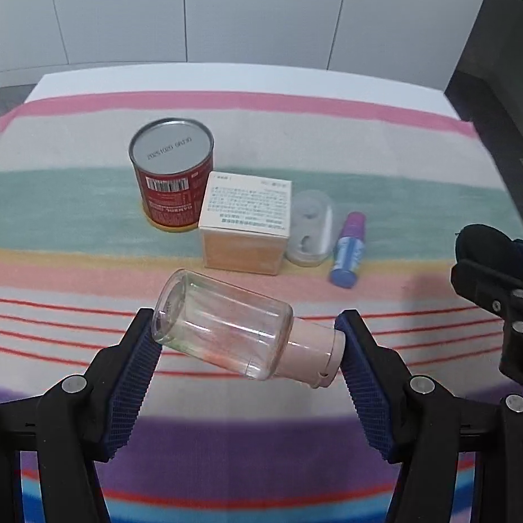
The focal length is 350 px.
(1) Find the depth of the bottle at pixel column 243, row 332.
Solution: 10.5 cm
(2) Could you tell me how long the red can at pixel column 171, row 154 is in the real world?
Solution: 8.0 cm
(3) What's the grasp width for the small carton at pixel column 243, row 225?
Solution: 5.1 cm
